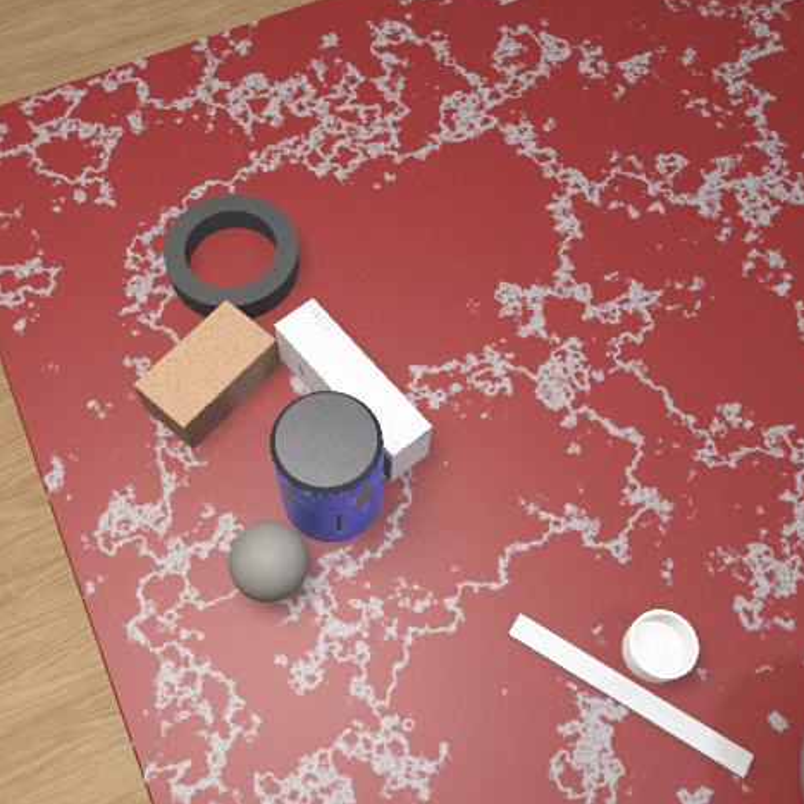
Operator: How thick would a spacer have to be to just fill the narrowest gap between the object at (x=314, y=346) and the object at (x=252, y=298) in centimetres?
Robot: 4.0 cm
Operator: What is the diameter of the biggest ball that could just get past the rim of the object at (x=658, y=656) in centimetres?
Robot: 4.2 cm
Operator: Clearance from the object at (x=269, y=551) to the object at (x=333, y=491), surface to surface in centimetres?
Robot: 0.7 cm
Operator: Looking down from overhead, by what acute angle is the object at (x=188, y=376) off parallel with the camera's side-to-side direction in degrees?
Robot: 49 degrees
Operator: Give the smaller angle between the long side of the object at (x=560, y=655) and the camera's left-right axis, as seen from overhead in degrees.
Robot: 32 degrees
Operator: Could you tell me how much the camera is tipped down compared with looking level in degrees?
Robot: 64 degrees
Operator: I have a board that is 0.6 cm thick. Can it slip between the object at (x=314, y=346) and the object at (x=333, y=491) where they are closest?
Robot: no
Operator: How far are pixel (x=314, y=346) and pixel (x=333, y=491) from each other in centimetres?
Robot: 14.5 cm
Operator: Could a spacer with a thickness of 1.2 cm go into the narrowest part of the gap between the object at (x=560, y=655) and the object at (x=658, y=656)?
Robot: no
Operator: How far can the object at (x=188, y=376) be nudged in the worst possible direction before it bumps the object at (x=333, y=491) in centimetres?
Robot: 6.9 cm
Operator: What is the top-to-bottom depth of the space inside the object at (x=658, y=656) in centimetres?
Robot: 2.1 cm
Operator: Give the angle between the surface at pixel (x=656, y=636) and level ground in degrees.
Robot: 0 degrees
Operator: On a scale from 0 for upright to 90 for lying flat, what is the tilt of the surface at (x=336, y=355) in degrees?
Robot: 90 degrees
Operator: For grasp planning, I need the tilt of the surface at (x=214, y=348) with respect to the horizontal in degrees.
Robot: 0 degrees
